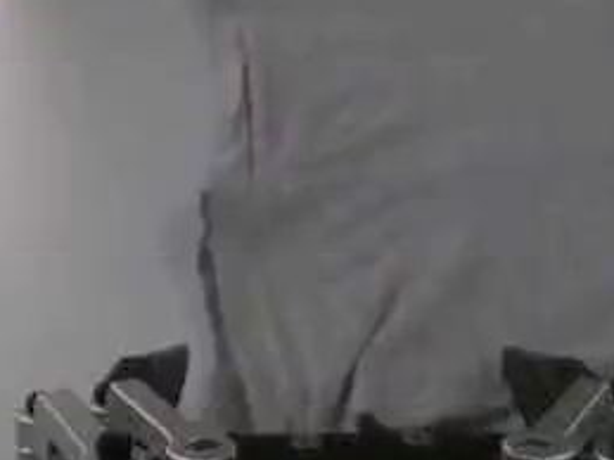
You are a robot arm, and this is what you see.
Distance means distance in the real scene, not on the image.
As the crow flies, the spot at column 342, row 283 to the spot at column 5, row 359 is 109mm.
From the spot at column 451, row 333 to the spot at column 344, row 399 it is 42mm.
Between the spot at column 451, row 333 and the spot at column 105, row 176, the lens is nearest to the spot at column 451, row 333.
The distance from the camera to the spot at column 567, row 48 comes out to 413mm.
The spot at column 342, row 283 appears at a camera distance of 266mm.
